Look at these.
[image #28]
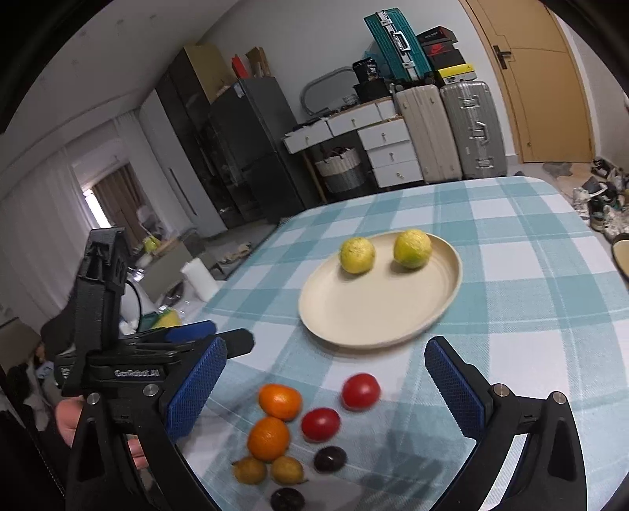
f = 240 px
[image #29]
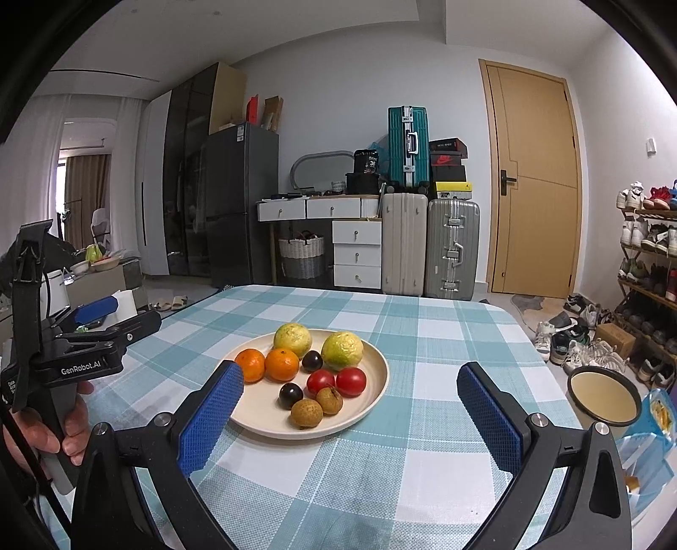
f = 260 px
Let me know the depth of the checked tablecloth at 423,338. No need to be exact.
Around 40 centimetres.

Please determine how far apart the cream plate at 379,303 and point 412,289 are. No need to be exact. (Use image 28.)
Around 4 centimetres.

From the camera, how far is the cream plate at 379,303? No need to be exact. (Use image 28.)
Around 28 centimetres.

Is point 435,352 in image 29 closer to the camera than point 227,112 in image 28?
Yes.

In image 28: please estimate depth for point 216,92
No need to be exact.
Around 180 centimetres.

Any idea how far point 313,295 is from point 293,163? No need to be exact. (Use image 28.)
Around 202 centimetres.

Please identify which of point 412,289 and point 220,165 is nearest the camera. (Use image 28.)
Point 412,289.

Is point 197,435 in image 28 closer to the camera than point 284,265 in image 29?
Yes.

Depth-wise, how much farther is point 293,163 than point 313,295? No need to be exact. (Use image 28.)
Around 172 centimetres.

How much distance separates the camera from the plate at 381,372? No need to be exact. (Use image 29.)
Around 29 centimetres.

